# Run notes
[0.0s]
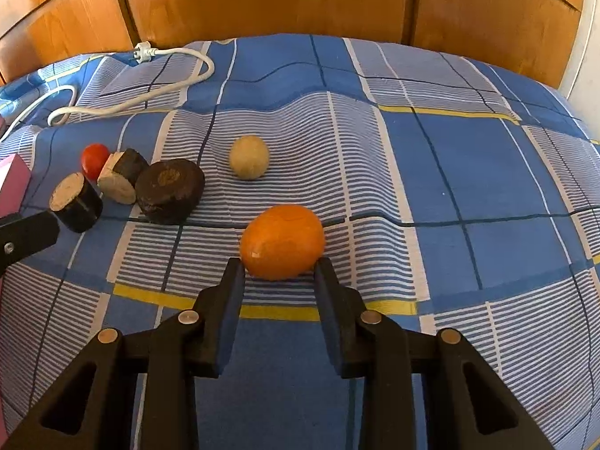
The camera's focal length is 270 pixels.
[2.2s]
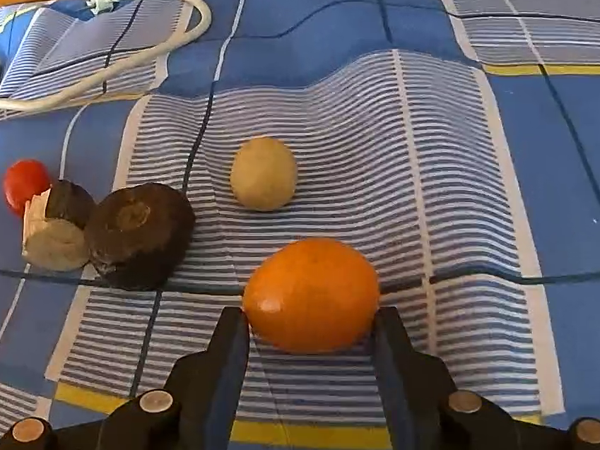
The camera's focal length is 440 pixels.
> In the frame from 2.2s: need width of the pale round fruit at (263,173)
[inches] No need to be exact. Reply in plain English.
The pale round fruit at (263,173) has a width of 1 inch.
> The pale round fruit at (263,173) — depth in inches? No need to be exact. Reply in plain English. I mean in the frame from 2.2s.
The range from the camera to the pale round fruit at (263,173) is 6 inches.
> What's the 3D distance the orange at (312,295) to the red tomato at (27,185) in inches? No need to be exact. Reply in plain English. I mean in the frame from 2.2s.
The estimated distance from the red tomato at (27,185) to the orange at (312,295) is 6 inches.
